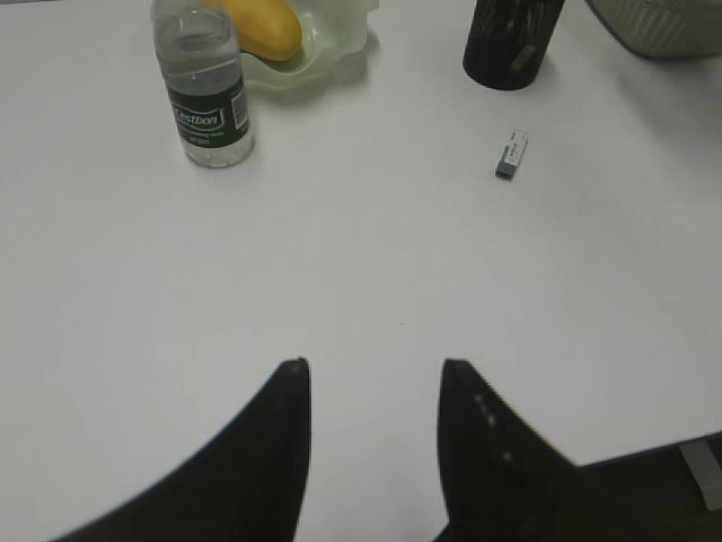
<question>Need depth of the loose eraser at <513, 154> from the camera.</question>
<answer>51.7 centimeters</answer>
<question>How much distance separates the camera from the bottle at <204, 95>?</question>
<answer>41.9 centimeters</answer>
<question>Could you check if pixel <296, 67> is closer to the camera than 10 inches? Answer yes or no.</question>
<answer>No</answer>
